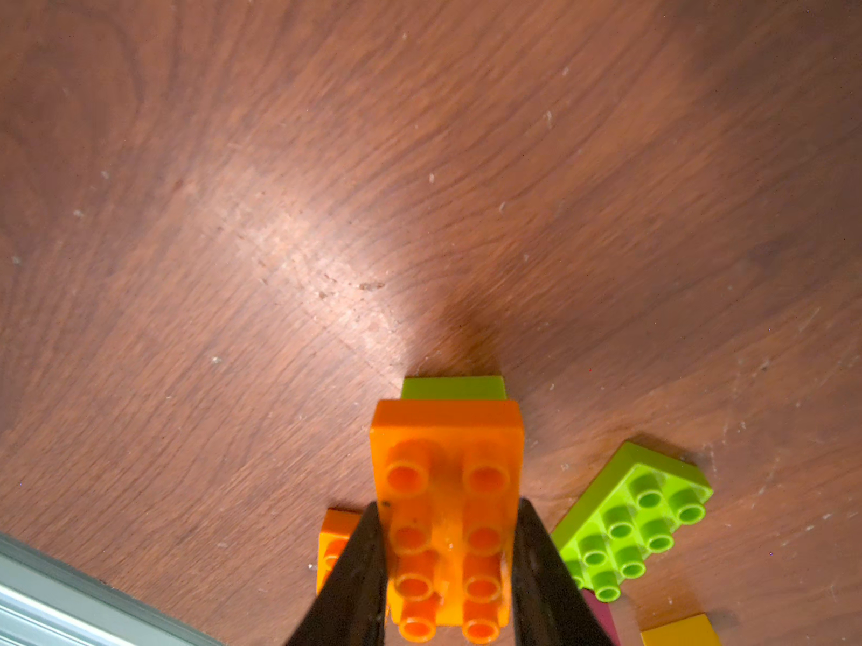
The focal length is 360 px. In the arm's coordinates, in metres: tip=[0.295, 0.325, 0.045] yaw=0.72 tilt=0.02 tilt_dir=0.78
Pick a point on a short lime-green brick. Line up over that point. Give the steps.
Short lime-green brick: at (452, 387)
Spot straight below the gripper: (457, 524)
Offset right in the image ≈ -0.001 m
Offset up in the image ≈ 0.021 m
Image right, in the arm's axes = (cos(yaw), sin(yaw)) = (cos(0.72), sin(0.72)) = (0.752, 0.659)
Image up, in the arm's axes = (-sin(yaw), cos(yaw)) = (-0.659, 0.752)
Move = offset right × image right + offset up × image up = -0.001 × (0.752, 0.659) + 0.021 × (-0.659, 0.752) = (-0.015, 0.015) m
New position = tip + move = (0.295, 0.325) + (-0.015, 0.015) = (0.280, 0.340) m
Length of the move = √((-0.015)² + 0.015²) = 0.021 m
Lined up already (within 0.02 m)? 0.021 ≥ 0.02, so no
